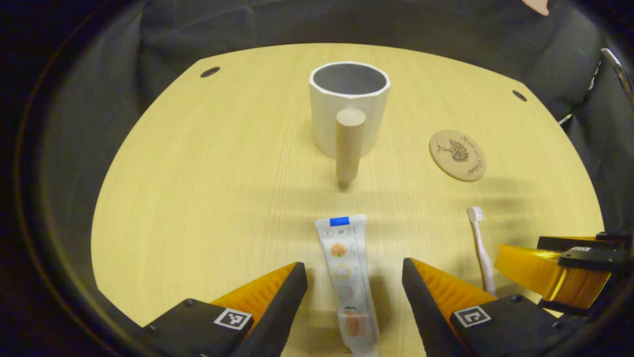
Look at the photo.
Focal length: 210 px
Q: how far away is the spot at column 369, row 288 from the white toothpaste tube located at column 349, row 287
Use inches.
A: 0.7 in
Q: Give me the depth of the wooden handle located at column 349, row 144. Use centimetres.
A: 15.7 cm
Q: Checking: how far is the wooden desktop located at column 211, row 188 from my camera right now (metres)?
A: 0.239 m
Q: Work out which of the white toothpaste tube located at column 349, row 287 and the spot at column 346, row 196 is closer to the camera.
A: the white toothpaste tube located at column 349, row 287
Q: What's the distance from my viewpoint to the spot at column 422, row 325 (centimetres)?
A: 7.4 cm
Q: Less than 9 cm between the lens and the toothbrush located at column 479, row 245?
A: no
